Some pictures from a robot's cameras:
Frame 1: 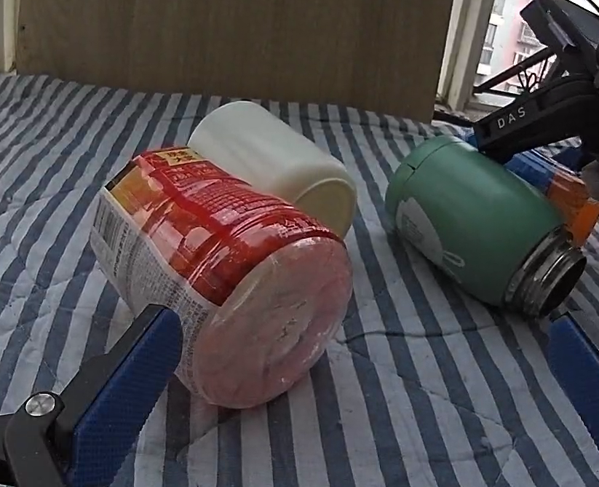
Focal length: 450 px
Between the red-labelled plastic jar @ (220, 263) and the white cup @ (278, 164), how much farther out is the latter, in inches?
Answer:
3.5 inches.
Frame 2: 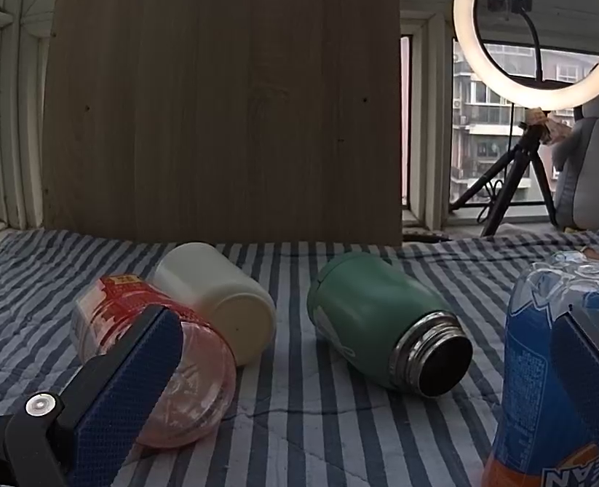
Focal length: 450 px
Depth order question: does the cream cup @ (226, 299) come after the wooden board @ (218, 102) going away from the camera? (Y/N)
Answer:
N.
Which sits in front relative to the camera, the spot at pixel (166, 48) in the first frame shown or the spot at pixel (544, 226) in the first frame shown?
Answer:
The spot at pixel (544, 226) in the first frame shown.
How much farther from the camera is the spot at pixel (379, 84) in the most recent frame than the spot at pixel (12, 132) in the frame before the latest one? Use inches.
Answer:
8.4 inches.
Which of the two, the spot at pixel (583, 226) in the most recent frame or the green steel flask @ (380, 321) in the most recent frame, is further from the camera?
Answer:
The spot at pixel (583, 226) in the most recent frame.
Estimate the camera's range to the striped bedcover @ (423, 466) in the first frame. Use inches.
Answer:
6.4 inches.
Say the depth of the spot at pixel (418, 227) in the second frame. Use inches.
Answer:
27.2 inches.
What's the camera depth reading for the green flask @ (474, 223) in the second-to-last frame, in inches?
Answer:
9.0 inches.
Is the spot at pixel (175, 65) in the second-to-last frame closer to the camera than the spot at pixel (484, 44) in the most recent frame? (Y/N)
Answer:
Y.
